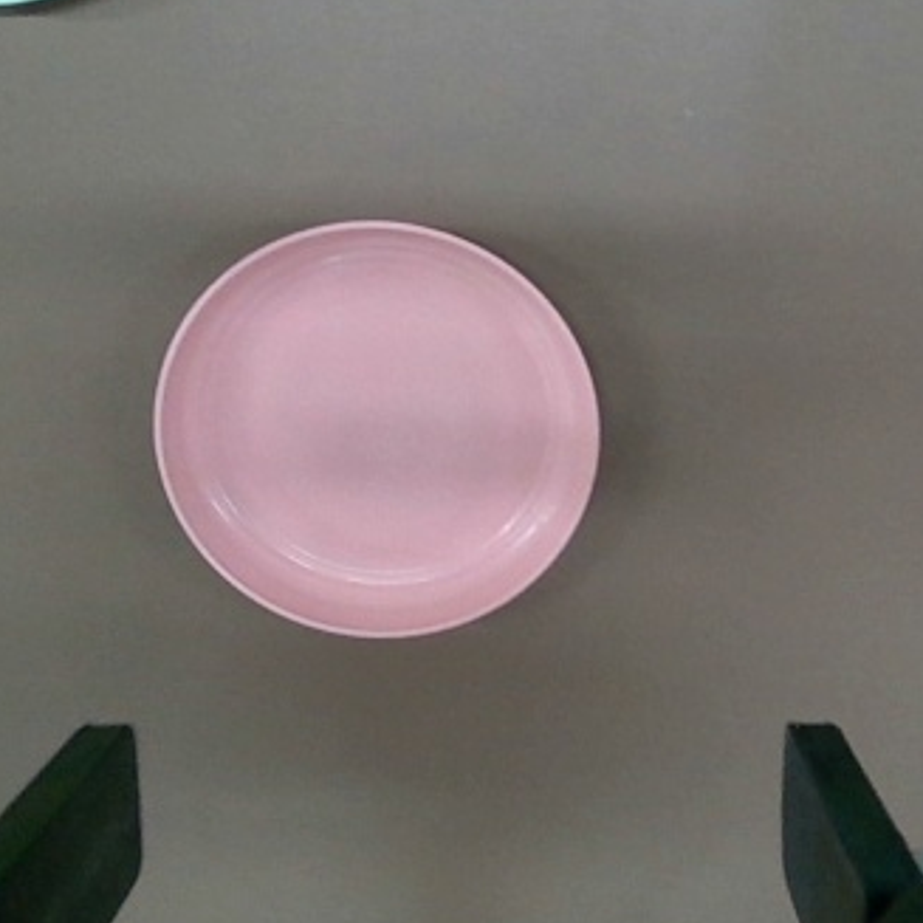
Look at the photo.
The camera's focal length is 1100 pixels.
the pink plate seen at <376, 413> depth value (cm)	51.1
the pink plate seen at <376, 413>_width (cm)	19.7
